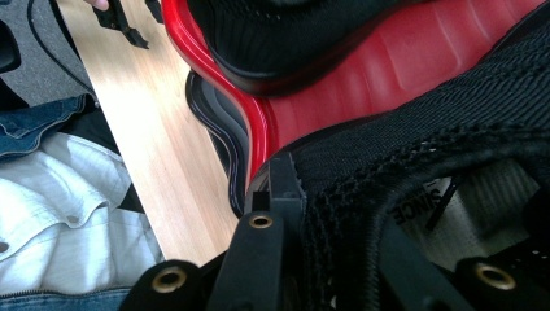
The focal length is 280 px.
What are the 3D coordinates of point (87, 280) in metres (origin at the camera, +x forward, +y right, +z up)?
(0.434, -0.290, -0.195)

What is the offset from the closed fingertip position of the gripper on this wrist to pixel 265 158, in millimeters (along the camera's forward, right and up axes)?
(95, -16, 4)

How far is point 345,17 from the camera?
5.41 inches

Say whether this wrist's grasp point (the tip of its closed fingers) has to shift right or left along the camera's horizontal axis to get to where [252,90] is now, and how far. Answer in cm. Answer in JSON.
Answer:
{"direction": "left", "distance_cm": 2.4}

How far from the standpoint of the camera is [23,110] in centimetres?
54.0

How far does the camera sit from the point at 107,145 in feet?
1.77

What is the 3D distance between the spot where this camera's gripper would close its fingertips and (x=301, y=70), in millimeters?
83

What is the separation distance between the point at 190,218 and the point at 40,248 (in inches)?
8.08

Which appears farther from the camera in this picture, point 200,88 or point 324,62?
point 200,88

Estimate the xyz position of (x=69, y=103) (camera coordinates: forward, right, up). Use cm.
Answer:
(60.4, -44.3, 11.3)

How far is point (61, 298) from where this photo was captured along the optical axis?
39.1cm

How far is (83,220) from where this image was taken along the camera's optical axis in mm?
446

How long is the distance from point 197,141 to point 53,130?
0.909ft

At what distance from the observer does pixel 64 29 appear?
1.612 ft

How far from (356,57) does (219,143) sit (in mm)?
329

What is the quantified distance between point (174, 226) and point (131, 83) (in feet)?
0.85

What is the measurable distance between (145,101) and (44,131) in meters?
0.20

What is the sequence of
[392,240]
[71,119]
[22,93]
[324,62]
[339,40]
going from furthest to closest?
[22,93], [71,119], [324,62], [339,40], [392,240]

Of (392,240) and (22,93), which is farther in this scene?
(22,93)

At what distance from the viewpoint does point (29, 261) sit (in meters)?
0.37

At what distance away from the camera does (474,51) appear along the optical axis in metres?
0.18

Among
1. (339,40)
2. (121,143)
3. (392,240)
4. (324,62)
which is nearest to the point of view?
(392,240)

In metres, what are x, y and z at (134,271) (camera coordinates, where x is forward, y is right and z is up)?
(0.509, -0.255, -0.211)

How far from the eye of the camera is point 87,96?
62.7 cm

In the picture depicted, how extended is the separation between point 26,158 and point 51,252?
0.17 metres

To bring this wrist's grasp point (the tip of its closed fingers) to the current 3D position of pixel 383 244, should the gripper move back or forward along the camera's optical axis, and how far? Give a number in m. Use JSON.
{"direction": "back", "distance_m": 0.050}
